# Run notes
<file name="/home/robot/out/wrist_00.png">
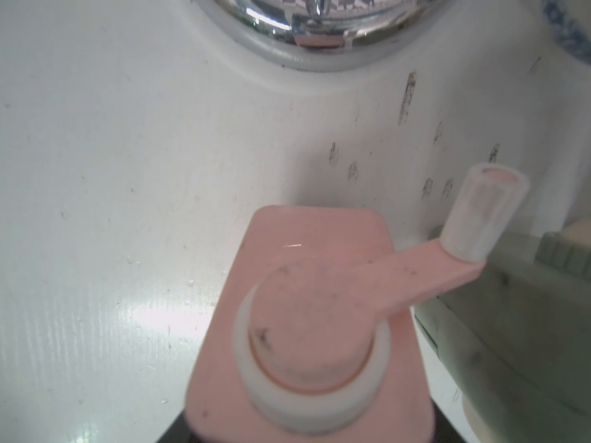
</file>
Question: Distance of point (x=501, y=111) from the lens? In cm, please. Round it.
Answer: roughly 13 cm

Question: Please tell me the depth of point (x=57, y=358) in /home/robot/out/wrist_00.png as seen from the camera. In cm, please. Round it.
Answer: roughly 15 cm

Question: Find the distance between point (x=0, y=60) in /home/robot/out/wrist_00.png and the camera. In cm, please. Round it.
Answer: roughly 11 cm

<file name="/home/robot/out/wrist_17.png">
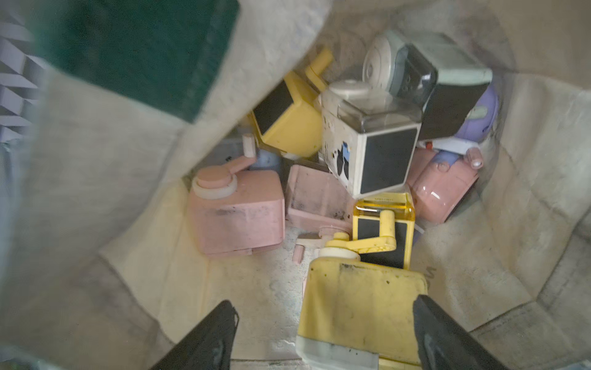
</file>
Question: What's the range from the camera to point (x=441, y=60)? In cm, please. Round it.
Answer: roughly 14 cm

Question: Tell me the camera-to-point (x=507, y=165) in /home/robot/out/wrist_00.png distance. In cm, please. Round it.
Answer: roughly 14 cm

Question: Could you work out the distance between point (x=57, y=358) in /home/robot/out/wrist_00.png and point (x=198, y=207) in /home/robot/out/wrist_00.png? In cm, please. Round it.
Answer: roughly 13 cm

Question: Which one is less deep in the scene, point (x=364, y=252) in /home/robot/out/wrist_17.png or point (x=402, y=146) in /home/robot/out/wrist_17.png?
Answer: point (x=402, y=146) in /home/robot/out/wrist_17.png

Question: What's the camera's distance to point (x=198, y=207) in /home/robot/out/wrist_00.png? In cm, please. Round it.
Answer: roughly 13 cm

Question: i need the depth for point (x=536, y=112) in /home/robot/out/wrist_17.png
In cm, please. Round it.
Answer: roughly 15 cm

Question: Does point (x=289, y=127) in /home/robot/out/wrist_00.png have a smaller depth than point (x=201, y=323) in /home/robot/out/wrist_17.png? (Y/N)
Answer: N

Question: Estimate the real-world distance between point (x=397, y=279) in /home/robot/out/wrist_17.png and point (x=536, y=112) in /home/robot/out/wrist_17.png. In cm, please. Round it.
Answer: roughly 15 cm

